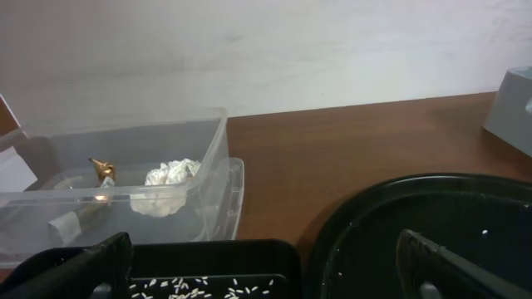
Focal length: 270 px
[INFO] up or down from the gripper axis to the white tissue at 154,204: down
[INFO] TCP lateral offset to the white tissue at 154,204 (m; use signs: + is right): -0.10
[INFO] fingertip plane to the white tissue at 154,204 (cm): 13
